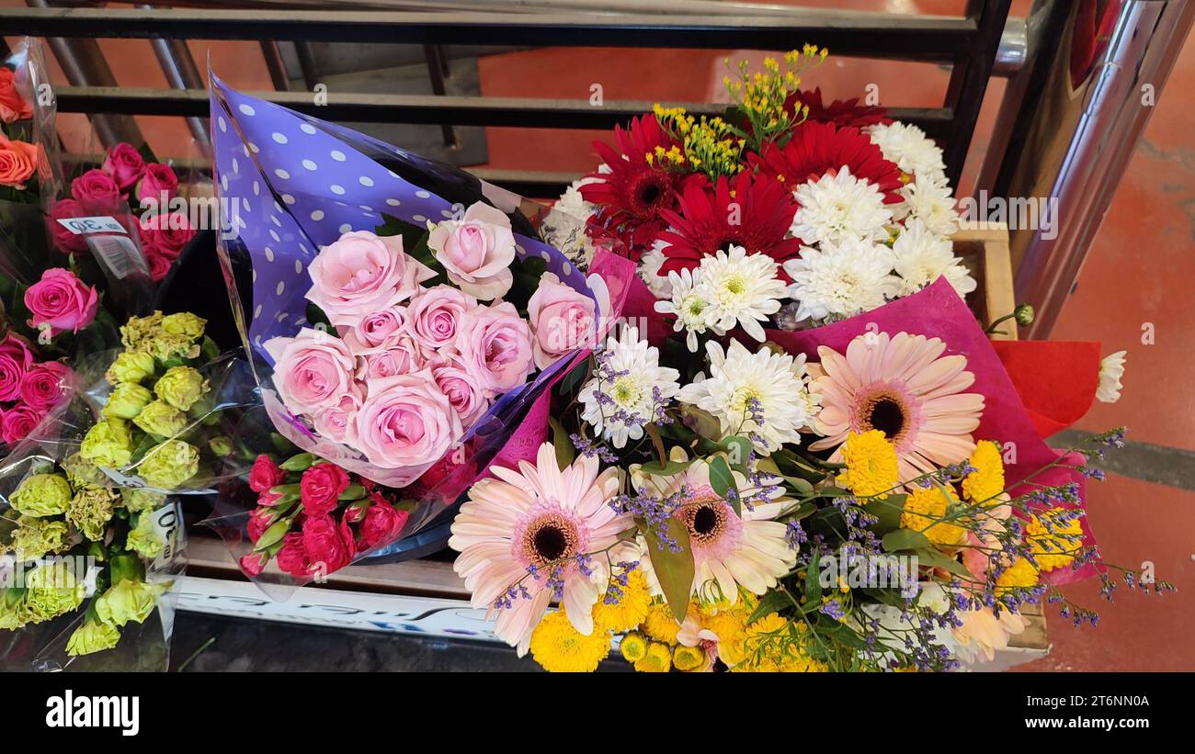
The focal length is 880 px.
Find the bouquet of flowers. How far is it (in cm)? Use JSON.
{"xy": [790, 417], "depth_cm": 46.3}
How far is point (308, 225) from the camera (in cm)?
50.4
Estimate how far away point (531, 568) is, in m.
0.484
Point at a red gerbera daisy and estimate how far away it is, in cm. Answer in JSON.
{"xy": [829, 158], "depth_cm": 54.8}
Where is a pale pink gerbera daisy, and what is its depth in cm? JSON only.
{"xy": [539, 543], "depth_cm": 49.2}
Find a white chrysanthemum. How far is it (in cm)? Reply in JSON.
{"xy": [753, 394], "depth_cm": 46.2}
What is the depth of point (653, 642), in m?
0.525
